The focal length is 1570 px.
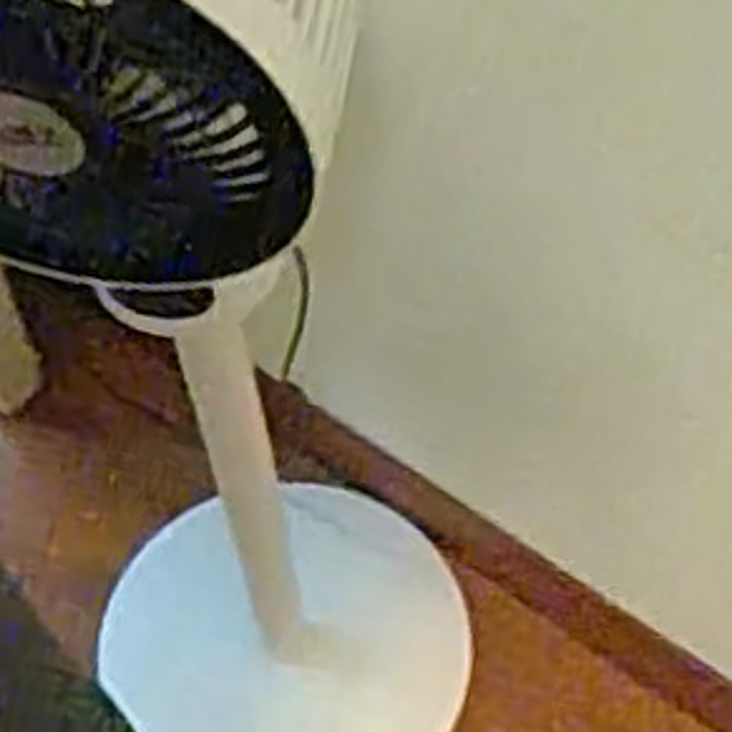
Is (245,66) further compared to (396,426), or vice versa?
(396,426)

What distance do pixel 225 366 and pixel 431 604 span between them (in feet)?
1.57

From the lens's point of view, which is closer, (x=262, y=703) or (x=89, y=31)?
(x=89, y=31)

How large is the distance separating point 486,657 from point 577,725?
0.313 feet

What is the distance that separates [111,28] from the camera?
545mm

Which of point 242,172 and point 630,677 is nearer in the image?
point 242,172

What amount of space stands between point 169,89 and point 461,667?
2.638ft

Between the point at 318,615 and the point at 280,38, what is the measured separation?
0.83m

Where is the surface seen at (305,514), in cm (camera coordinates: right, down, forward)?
(-5.2, 12.8, 134.5)

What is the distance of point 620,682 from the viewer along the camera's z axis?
127.7 cm

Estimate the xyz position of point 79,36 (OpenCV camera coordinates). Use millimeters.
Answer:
(-99, -114, 551)

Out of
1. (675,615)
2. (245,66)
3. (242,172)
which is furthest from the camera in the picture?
(675,615)

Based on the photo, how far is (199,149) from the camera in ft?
1.96

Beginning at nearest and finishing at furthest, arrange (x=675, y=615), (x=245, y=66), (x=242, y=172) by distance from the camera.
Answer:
1. (x=245, y=66)
2. (x=242, y=172)
3. (x=675, y=615)

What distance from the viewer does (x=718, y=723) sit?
124.6 cm

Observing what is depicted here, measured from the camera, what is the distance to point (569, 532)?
126.3 centimetres

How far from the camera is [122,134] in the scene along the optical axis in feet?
1.96

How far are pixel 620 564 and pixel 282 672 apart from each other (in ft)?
0.94

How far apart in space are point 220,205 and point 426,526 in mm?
734

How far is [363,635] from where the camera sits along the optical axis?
1.28 m

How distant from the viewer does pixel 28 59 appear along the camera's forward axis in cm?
56.8

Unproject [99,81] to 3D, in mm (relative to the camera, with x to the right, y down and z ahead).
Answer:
(-96, -102, 571)

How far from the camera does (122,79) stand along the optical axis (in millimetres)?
568
